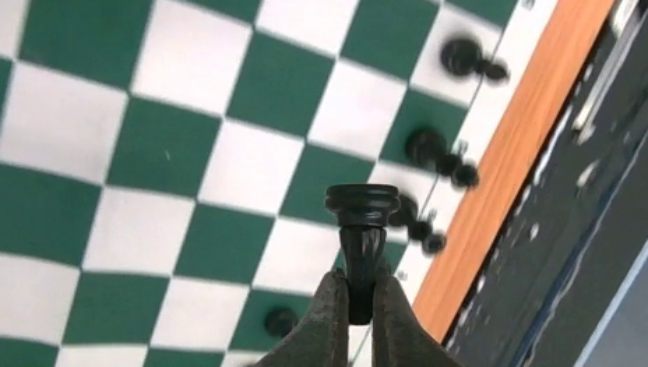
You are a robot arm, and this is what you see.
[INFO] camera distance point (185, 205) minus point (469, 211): -2.4 in
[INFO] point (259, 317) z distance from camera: 11.5 in
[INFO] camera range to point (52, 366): 10.3 in
